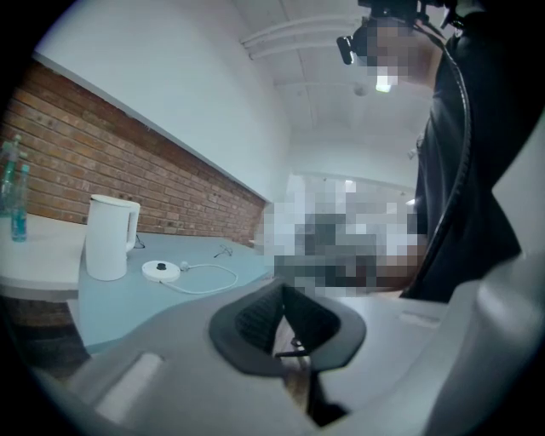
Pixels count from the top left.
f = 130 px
Question: Out of the surface at (377, 132) and the surface at (209, 116), which one is the farther away?
Answer: the surface at (377, 132)

Question: Out of the surface at (222, 255) and the surface at (219, 162), which one is the farther away?
Answer: the surface at (219, 162)

Question: Out of the surface at (205, 169) and the surface at (211, 236), which one is the farther away?
Answer: the surface at (211, 236)

Question: What depth would a depth sensor at the camera report for the surface at (232, 158)?
Answer: about 119.8 cm

